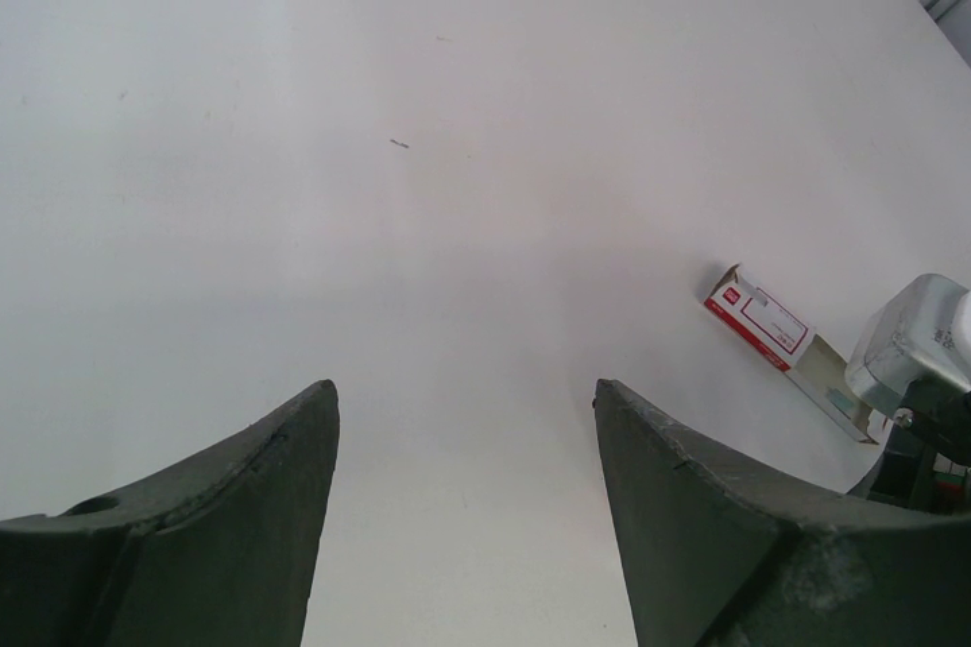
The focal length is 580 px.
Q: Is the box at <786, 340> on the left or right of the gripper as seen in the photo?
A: right
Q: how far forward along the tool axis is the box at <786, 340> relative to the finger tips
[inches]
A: 5.8
